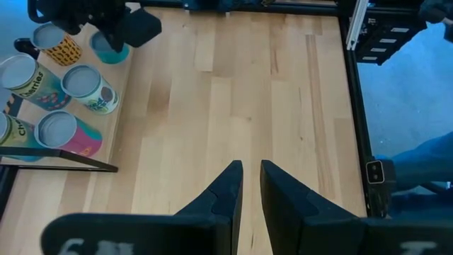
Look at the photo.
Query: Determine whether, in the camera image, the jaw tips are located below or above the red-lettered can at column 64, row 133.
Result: Below
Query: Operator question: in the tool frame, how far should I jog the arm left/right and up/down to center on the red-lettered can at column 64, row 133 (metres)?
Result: Left: 0.274 metres, down: 0.074 metres
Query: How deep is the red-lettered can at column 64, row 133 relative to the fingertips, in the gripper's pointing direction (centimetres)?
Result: 24.2 centimetres
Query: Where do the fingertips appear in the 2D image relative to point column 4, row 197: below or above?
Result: Above
